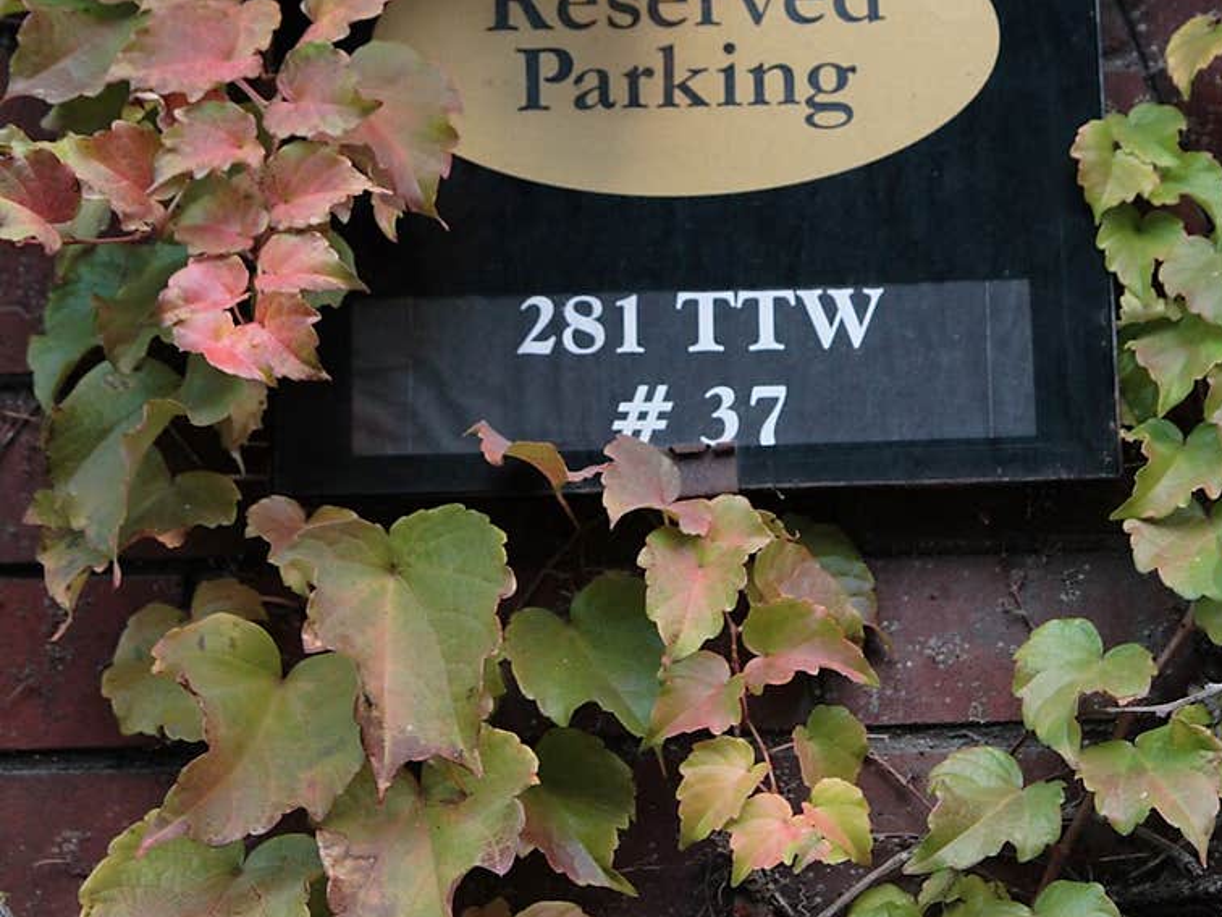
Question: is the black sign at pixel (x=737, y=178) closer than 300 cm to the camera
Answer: Yes.

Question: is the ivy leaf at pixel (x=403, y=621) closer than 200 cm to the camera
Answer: Yes.

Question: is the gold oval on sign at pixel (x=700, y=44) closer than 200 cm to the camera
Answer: Yes.

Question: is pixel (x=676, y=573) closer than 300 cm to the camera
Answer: Yes.

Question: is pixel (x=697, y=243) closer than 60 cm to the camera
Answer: No.

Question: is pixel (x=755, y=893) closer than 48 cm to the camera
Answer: No.

